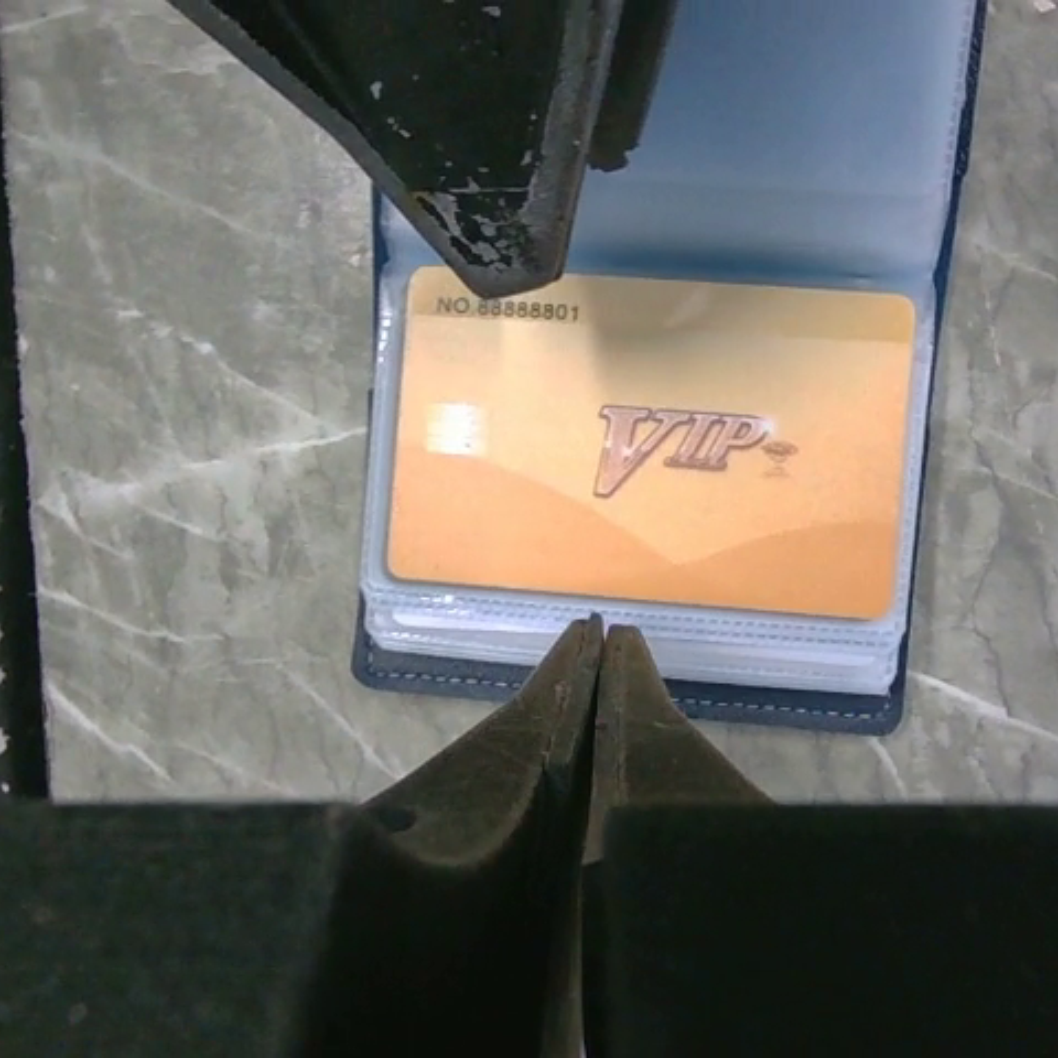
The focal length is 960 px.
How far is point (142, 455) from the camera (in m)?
0.191
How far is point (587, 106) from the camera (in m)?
0.100
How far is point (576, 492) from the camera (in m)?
0.163
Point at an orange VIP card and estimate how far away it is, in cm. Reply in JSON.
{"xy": [651, 424], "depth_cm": 16.1}
